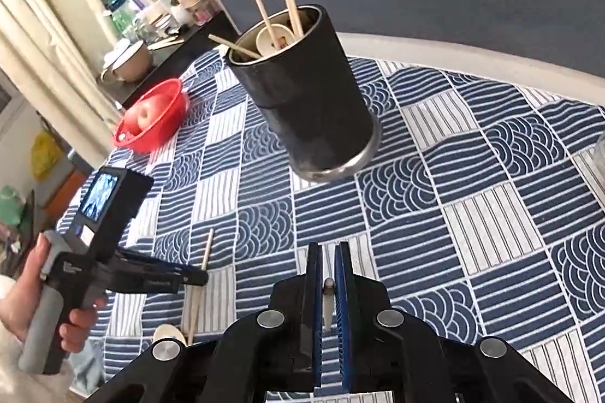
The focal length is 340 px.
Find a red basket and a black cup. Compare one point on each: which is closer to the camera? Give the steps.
Red basket: at (153, 118), depth ~ 53.8 cm
Black cup: at (305, 101), depth ~ 29.8 cm
Comparison: 29.8 < 53.8
Answer: black cup
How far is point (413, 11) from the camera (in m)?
0.425
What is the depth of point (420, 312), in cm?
24.5
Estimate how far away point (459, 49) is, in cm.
41.9
